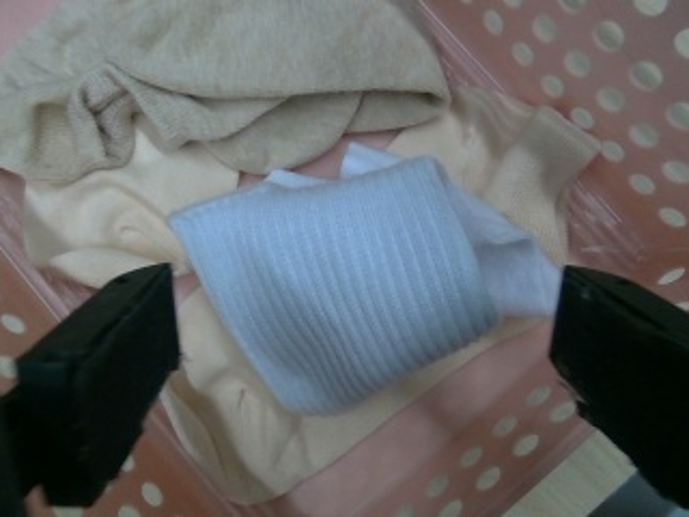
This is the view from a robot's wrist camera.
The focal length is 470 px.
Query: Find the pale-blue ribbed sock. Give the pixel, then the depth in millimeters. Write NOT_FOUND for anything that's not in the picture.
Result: (354, 283), 117 millimeters
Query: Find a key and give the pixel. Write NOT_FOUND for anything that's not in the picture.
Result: NOT_FOUND
